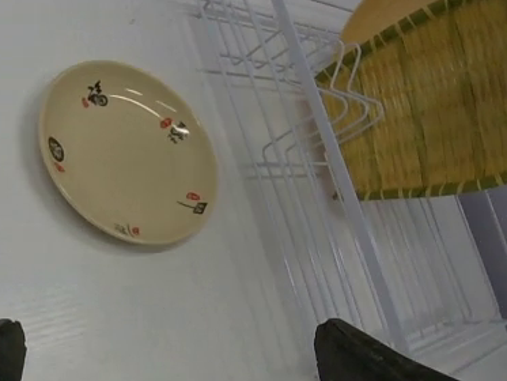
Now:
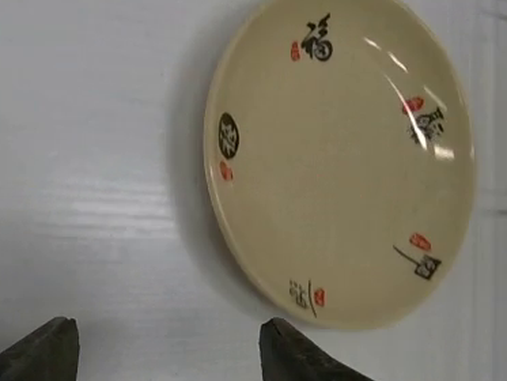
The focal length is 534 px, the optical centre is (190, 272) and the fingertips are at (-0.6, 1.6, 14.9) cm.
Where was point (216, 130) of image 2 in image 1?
[47, 147]
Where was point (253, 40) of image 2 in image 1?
[57, 98]
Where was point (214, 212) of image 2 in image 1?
[58, 190]
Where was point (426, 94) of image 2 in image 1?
[172, 116]
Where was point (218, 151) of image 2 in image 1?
[52, 158]
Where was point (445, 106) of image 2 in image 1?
[185, 121]
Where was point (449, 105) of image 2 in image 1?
[187, 119]
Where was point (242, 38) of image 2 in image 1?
[51, 97]
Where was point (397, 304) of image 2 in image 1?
[187, 227]
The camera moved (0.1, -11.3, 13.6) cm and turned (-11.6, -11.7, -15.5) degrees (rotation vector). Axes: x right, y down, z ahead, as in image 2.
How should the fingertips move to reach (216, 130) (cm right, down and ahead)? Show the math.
Same point in image 1: (47, 147)
Lens distortion: small
With the camera's turn undone = (47, 147) rotated by (11.6, 11.7, 15.5) degrees = (207, 10)
Parallax in y = 10 - 130 = -120 px
Pixels from centre = 10 - 272 = -262 px
Depth = (focal length * move down - pixels from centre * move ahead) / parallax = (534 * (-11.3) - (-262) * 13.6) / (-120) = (-6034.2 - (-3563.2)) / (-120) = -2471 / (-120) = 20.6 cm
Right of the camera = (x - centre x) * depth / focal length = (216 - 190) * 20.6 / 534 = 1.0 cm
Down from the camera = (y - centre y) * depth / focal length = (130 - 272) * 20.6 / 534 = -5.5 cm
From the fingertips = (right, down, depth) - fingertips = (1.0, -5.5, 20.6) - (-0.6, 1.6, 14.9) = (1.6, -7.1, 5.7) cm
Between the fingers? no
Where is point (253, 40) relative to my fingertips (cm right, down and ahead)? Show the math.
Same point in image 1: (57, 98)
Lens distortion: small
With the camera's turn undone = (57, 98) rotated by (11.6, 11.7, 15.5) degrees = (230, -43)
Parallax in y = -43 - 40 = -83 px
Pixels from centre = -43 - 272 = -315 px
Depth = (focal length * move down - pixels from centre * move ahead) / parallax = (534 * (-11.3) - (-315) * 13.6) / (-83) = (-6034.2 - (-4284)) / (-83) = -1750.2 / (-83) = 21.1 cm
Right of the camera = (x - centre x) * depth / focal length = (253 - 190) * 21.1 / 534 = 2.5 cm
Down from the camera = (y - centre y) * depth / focal length = (40 - 272) * 21.1 / 534 = -9.2 cm
From the fingertips = (right, down, depth) - fingertips = (2.5, -9.2, 21.1) - (-0.6, 1.6, 14.9) = (3.1, -10.8, 6.2) cm
Between the fingers? no
